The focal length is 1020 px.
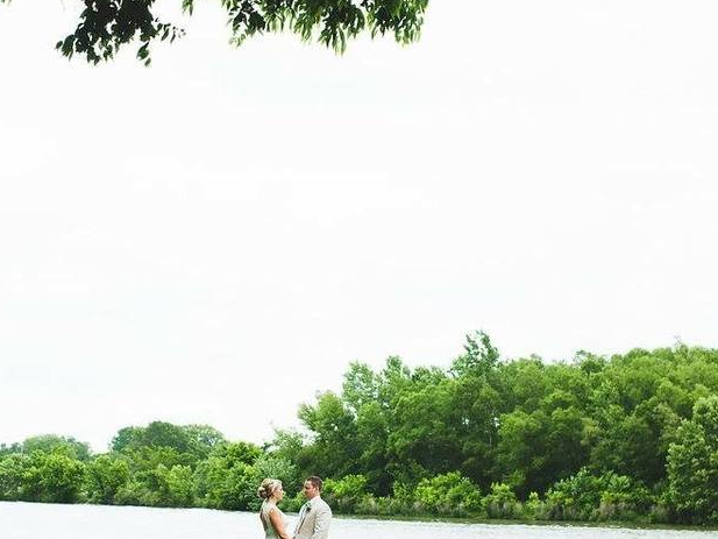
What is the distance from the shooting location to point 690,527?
3115 inches

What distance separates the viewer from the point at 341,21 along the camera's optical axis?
10.8 meters

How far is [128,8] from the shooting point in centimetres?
1120

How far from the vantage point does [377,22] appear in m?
10.9

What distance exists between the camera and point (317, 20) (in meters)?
10.9

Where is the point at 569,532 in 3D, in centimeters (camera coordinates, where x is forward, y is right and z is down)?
(7108, 1437, 1803)

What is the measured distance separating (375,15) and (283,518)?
1059 cm

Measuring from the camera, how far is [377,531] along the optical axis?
72.4 m

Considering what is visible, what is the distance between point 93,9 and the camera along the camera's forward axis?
1105 centimetres

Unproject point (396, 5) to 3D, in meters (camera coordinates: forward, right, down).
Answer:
(10.66, 0.37, -2.72)

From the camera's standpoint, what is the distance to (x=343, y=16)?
424 inches

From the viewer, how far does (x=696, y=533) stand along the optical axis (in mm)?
71661

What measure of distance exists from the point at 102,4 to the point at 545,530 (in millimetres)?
69253

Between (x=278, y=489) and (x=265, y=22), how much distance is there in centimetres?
935

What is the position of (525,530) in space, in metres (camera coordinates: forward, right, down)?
(75.02, 12.02, 18.92)
